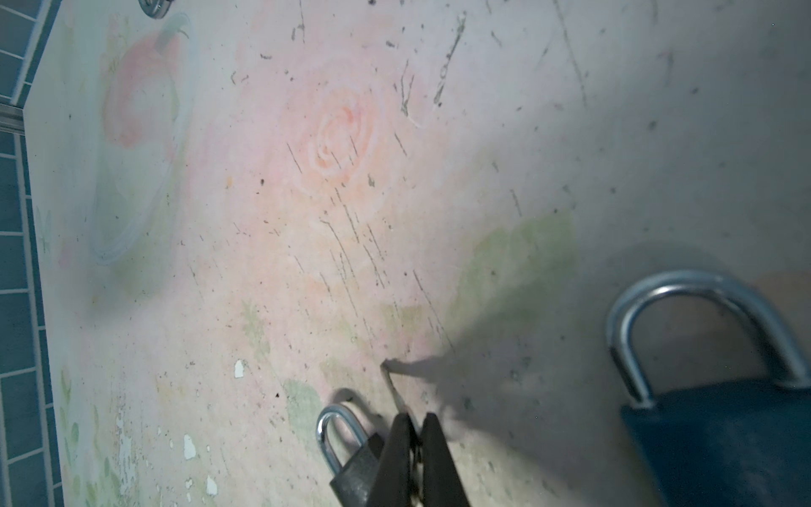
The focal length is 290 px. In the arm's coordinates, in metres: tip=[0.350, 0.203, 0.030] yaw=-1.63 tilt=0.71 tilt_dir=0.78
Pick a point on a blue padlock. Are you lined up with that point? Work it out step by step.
Blue padlock: pixel (722, 439)
Going straight down, the gripper lands at: (432, 407)
Gap right in the picture ≈ 0.074 m
Gap up in the picture ≈ 0.017 m, after correcting for the viewing angle (in raw pixels, the point is below the landing spot)
Picture right, in the arm's axes = (cos(yaw), sin(yaw)) = (cos(-1.63), sin(-1.63)) = (-0.059, -0.998)
Picture up, in the arm's axes = (-sin(yaw), cos(yaw)) = (0.998, -0.059)
Move = gap right × picture right + gap up × picture up = 0.074 × (-0.059, -0.998) + 0.017 × (0.998, -0.059) = (0.013, -0.075) m
New position = tip + move = (0.350, 0.203) + (0.013, -0.075) = (0.363, 0.128) m
Length of the move = √(0.013² + (-0.075)²) = 0.076 m
Lined up (within 0.02 m)? 0.076 ≥ 0.02, so no
